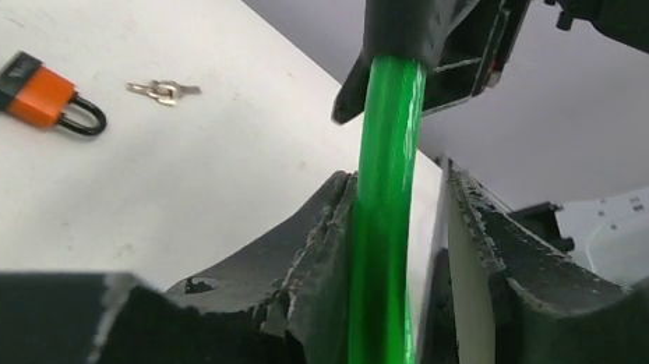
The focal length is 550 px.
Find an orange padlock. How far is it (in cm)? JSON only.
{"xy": [30, 91], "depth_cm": 35.5}
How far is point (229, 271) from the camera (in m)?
0.081
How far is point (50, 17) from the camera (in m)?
0.443
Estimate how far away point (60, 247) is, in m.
0.321
